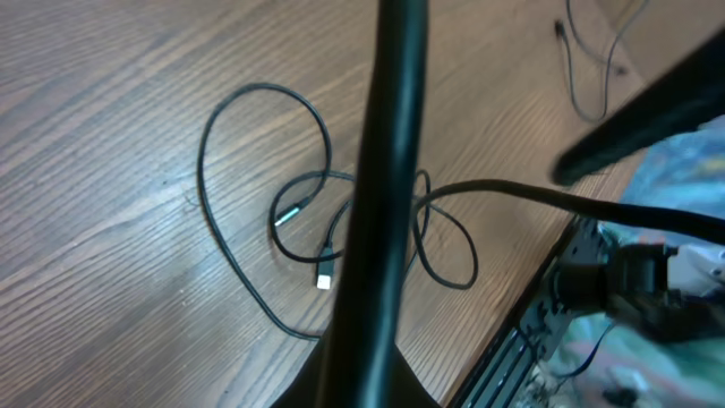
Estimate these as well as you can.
Q1. Quick one: the point at (x=457, y=141) or the point at (x=223, y=113), which is farther out from the camera?
A1. The point at (x=457, y=141)

Q2. camera to the point at (x=124, y=269) distance pls
A2. About 30.0 centimetres

Q3. Quick one: the point at (x=502, y=302) or the point at (x=672, y=273), which is farther out from the camera?
A3. The point at (x=502, y=302)

Q4. How far does the point at (x=54, y=33) lie from the point of view of this shot?
A4. About 30.9 centimetres

Q5. Can you tell how far the point at (x=111, y=277) is from the camera?
A5. About 29.6 centimetres

